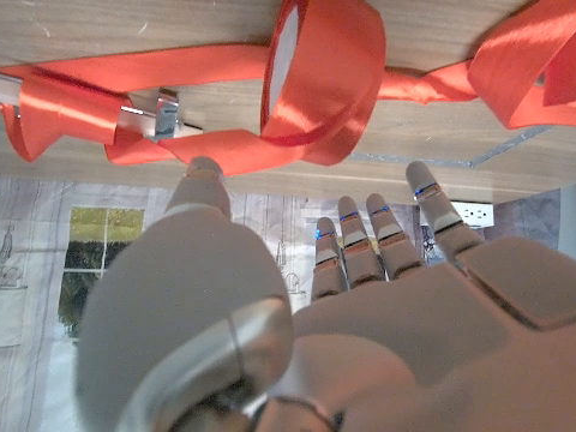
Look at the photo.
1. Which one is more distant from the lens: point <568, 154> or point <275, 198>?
Point <275, 198>
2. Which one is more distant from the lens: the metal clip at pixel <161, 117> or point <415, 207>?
Point <415, 207>
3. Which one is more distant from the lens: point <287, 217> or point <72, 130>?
Point <287, 217>
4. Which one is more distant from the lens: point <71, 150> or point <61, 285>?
Point <61, 285>
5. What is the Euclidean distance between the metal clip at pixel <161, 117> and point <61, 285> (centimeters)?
52.6 cm
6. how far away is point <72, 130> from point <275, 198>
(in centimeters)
40.7 cm
